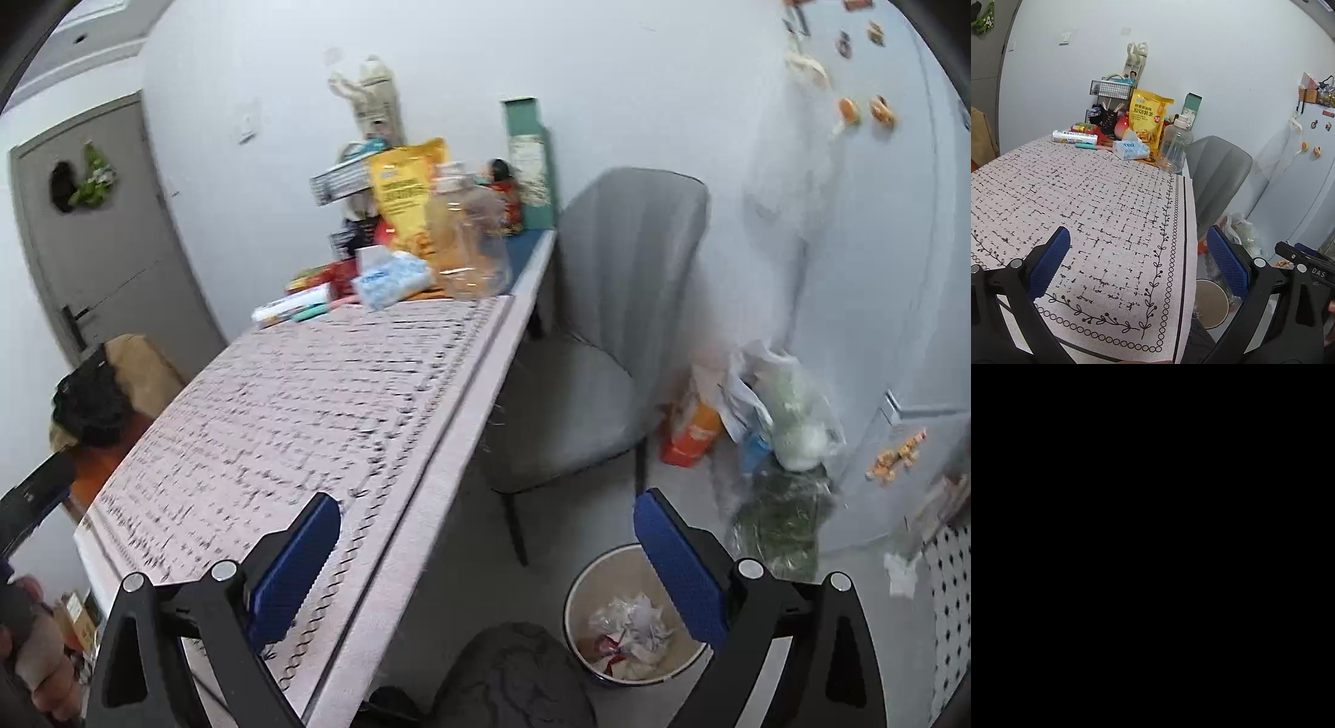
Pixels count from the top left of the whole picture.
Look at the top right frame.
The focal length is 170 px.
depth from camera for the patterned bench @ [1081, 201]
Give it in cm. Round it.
40
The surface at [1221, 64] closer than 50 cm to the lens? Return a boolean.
false
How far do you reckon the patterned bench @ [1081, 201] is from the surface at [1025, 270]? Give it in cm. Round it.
36
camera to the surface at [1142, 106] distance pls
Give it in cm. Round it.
78
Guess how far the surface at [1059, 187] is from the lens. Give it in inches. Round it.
16
